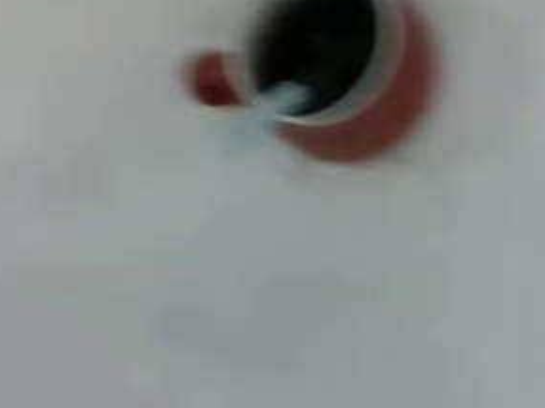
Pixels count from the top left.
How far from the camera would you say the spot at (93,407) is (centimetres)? About 62.8 cm
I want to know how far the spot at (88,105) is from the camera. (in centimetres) About 65.6 cm
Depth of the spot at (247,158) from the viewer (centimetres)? About 62.4 cm
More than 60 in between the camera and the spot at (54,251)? Nope
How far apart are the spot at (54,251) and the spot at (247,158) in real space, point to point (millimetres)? About 122 mm
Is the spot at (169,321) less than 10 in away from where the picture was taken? Nope
